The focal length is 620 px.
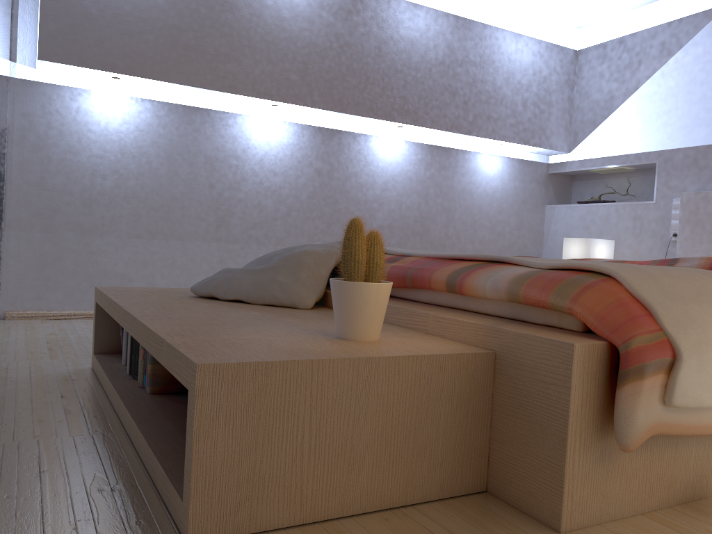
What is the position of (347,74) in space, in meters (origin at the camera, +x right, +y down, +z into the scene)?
(-0.06, -1.26, 4.03)

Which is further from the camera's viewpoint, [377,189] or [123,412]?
[377,189]

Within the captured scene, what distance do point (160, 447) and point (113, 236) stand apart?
2.55 metres

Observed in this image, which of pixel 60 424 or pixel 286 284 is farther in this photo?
pixel 286 284

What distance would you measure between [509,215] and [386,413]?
13.5 feet

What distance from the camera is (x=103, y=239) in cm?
358

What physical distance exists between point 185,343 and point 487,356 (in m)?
0.62

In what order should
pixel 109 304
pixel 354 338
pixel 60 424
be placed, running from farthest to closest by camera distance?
pixel 109 304, pixel 60 424, pixel 354 338

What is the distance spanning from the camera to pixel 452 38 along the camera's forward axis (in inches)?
174

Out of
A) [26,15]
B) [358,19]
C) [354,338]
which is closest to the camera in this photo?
[354,338]

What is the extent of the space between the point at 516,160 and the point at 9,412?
4252mm

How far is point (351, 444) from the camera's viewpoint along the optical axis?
1164 mm

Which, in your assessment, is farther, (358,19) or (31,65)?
(358,19)

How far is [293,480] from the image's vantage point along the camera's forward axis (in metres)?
1.11

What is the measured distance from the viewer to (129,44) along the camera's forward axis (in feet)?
11.1

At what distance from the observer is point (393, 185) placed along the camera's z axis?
14.8ft

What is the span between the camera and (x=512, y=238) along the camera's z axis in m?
5.09

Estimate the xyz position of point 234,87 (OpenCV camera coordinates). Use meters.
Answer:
(-0.72, -1.07, 3.67)

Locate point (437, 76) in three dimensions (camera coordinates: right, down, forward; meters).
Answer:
(0.57, -1.35, 4.36)

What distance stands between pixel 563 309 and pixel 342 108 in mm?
3007

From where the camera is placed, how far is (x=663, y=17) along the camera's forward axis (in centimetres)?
435

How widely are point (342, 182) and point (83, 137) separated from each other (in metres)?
1.66

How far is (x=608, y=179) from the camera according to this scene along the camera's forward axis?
16.6 feet
